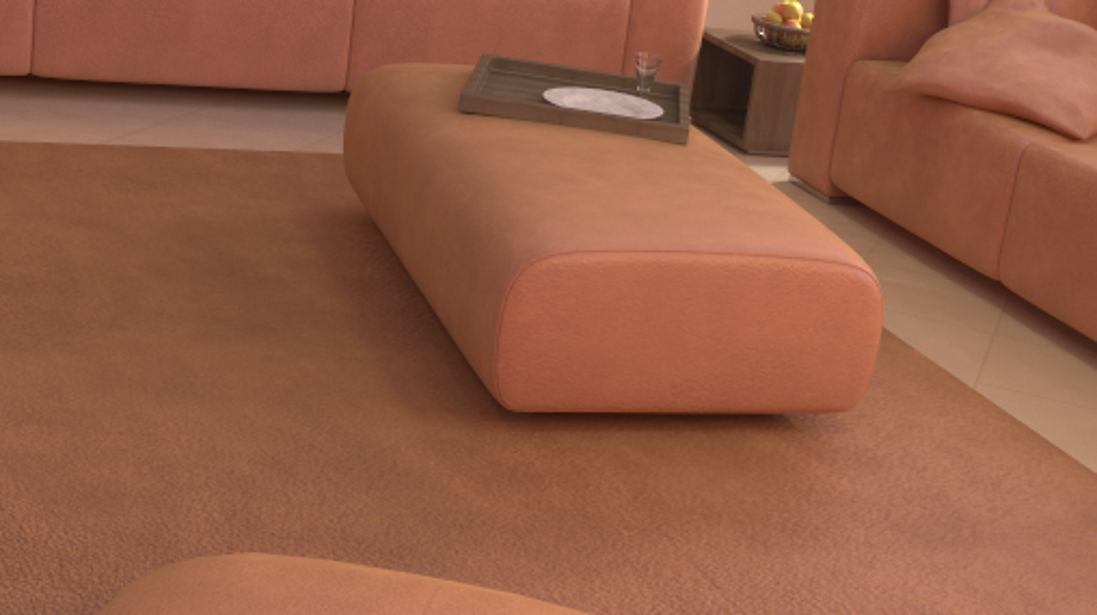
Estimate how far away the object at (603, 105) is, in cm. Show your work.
Edge pixels: (543, 92), (663, 110)
Real size ≈ 24.1 cm
Size in pixels = √((663 − 543)² + (110 − 92)²) = 121 px
Focal length ≈ 1920 px
Distance from the camera = focal length × real size / size in pixels = 1920 × 24.1 / 121 = 382.4 cm
